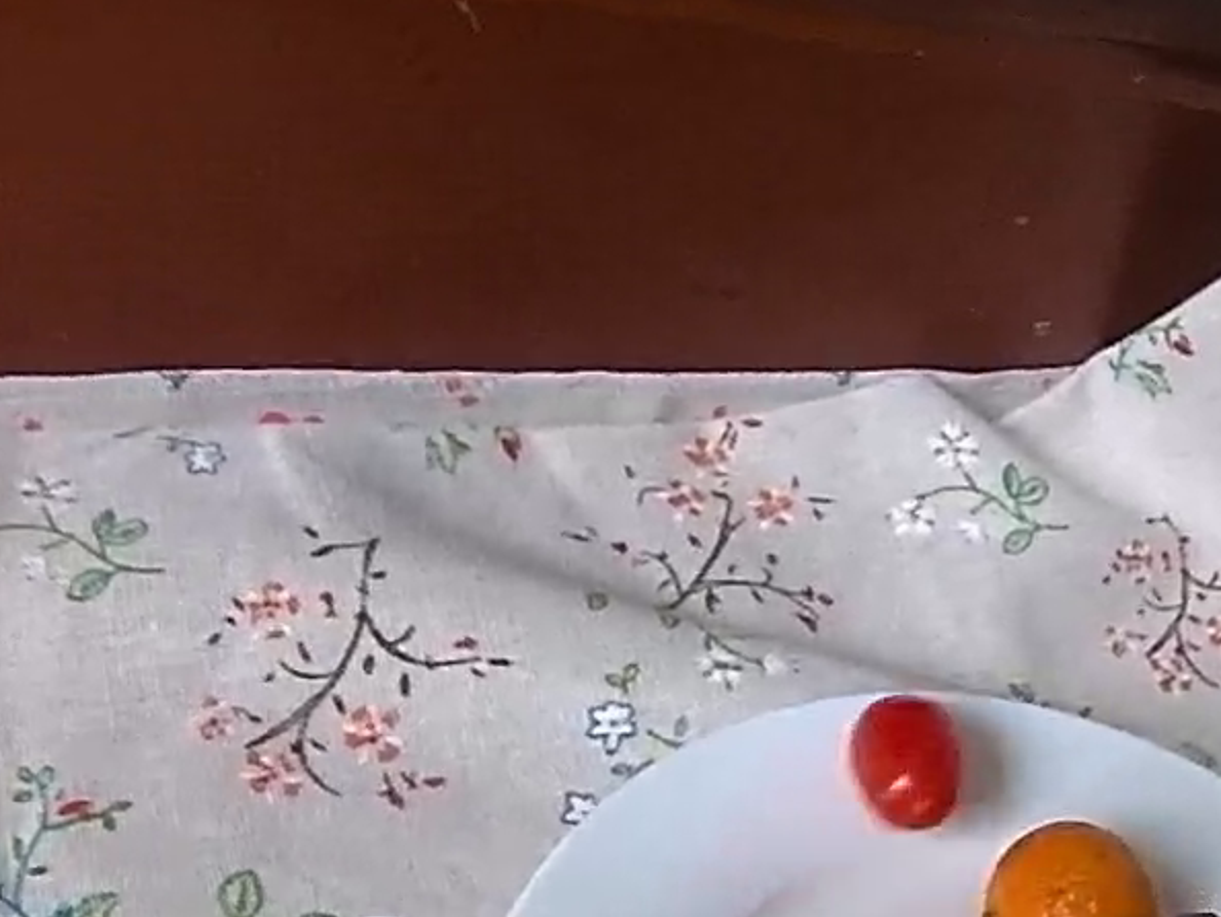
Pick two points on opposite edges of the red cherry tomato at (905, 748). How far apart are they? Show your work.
True size ≈ 2.6 cm
Edges: (905, 695), (905, 829)
Size in pixels = 829 - 695 = 134 px
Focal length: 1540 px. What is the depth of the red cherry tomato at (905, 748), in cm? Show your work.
Distance from the camera = focal length * true size / size in pixels = 1540 * 2.6 / 134 = 29.9 cm
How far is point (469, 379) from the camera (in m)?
0.33
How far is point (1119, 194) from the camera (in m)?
0.36
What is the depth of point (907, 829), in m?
0.28
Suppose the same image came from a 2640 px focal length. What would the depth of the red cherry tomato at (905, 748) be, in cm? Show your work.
Distance from the camera = focal length * true size / size in pixels = 2640 * 2.6 / 134 = 51.2 cm
